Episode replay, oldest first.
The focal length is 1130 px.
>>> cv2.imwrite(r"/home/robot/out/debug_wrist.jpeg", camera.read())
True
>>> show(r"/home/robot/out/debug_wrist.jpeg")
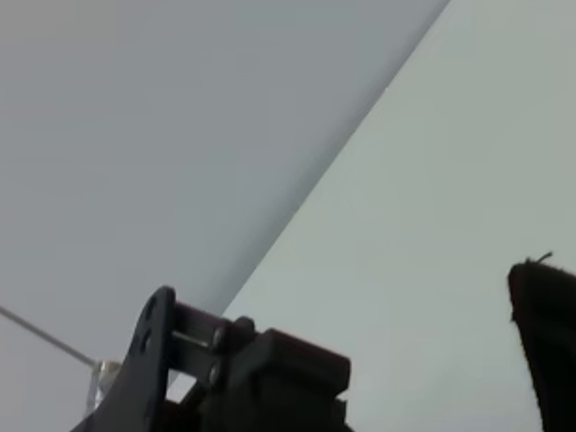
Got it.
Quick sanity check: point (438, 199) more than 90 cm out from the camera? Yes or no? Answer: no
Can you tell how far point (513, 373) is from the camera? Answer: about 50.9 cm
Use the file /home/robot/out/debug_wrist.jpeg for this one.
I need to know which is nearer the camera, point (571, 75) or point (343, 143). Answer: point (571, 75)
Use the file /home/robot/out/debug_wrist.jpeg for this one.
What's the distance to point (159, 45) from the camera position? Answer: about 71.0 cm
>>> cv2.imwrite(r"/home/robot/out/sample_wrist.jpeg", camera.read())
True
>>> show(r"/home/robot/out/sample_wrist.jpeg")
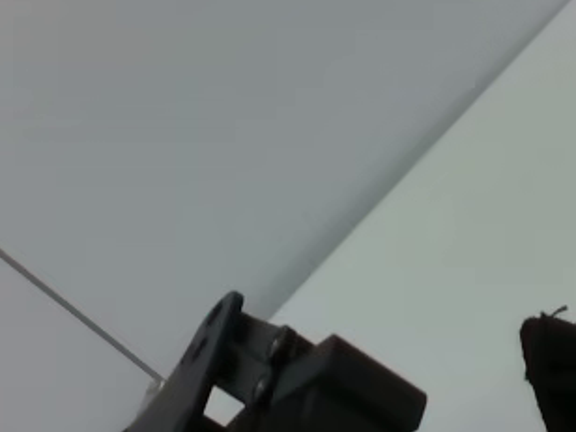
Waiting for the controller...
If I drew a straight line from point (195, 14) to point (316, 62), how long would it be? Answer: about 8.3 cm
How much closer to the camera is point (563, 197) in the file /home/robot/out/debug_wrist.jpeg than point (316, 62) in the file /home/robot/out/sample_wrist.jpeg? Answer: 13.8 cm
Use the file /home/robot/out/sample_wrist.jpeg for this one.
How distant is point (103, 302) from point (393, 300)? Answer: about 18.0 cm
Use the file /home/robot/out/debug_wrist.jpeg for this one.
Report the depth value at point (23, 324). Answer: about 71.8 cm
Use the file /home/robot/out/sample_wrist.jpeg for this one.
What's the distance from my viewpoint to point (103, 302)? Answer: about 69.2 cm
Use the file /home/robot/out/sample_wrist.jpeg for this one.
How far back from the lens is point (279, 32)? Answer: about 67.8 cm
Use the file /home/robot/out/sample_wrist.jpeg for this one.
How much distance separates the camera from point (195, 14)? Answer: about 65.7 cm
